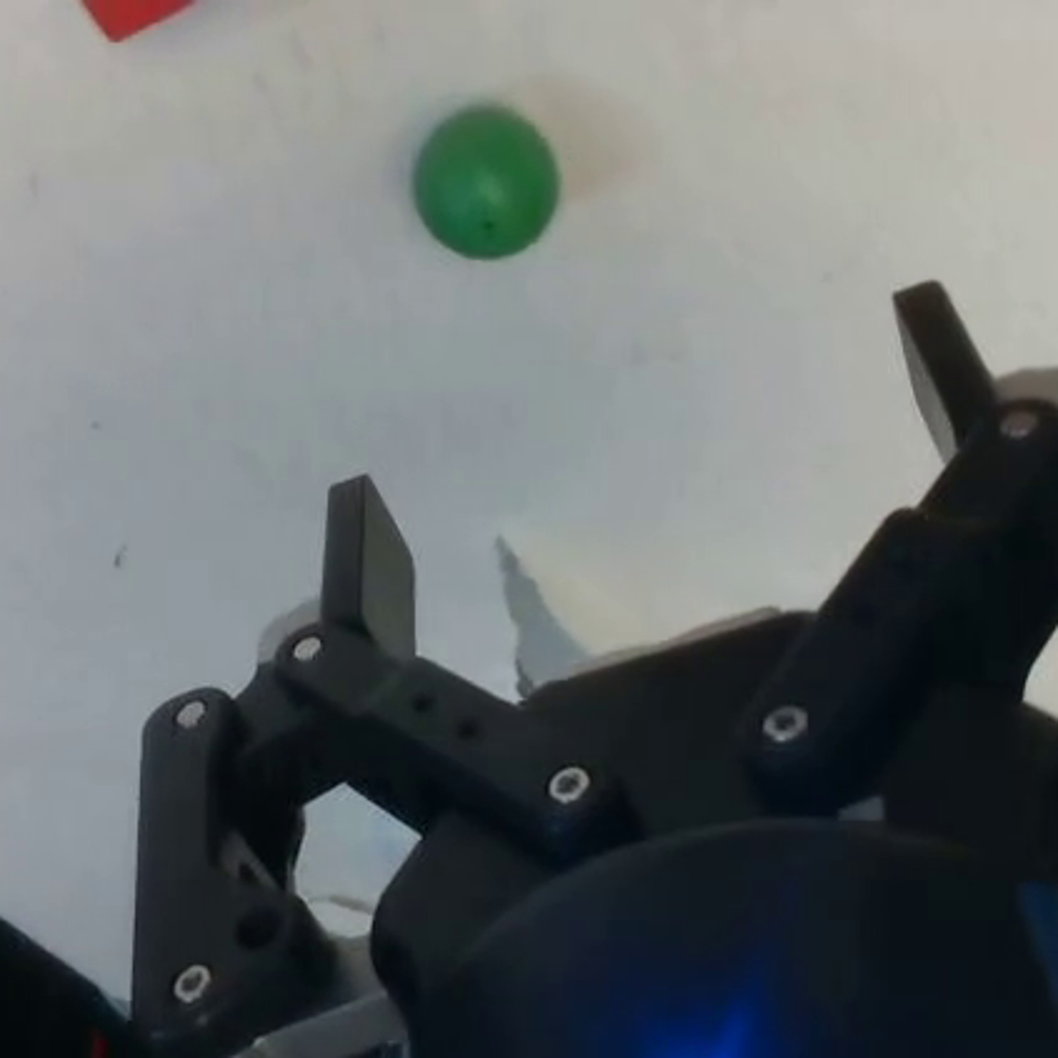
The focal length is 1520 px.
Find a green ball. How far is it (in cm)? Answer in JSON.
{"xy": [488, 168], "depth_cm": 44.2}
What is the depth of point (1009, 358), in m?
0.545
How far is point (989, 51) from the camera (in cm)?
45.4
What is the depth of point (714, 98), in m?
0.464
